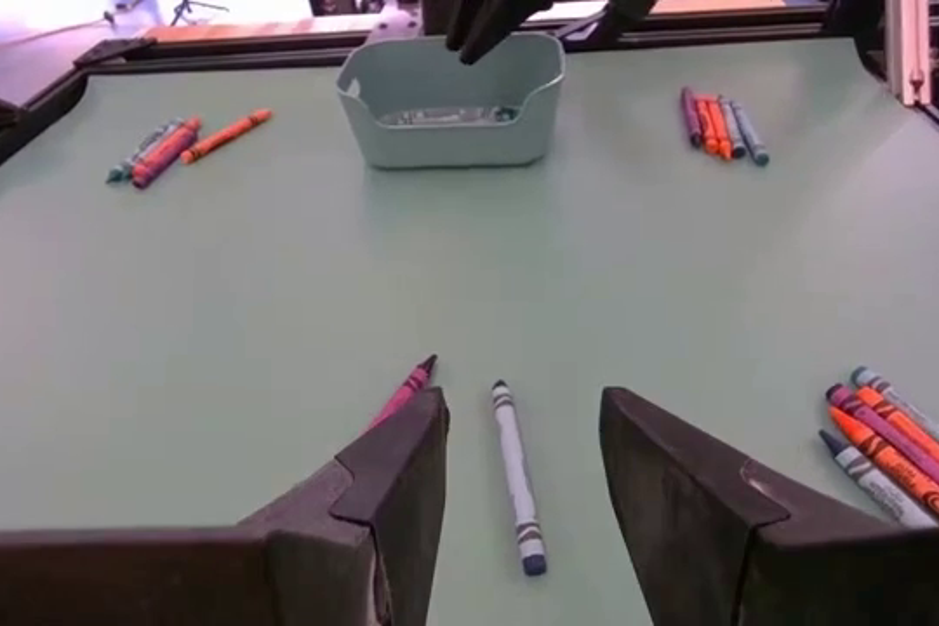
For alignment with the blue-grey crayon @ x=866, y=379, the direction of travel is right.
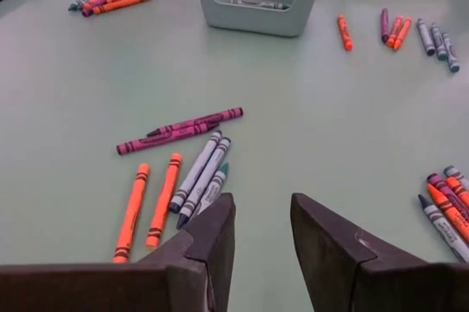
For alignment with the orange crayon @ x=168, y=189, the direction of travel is left.
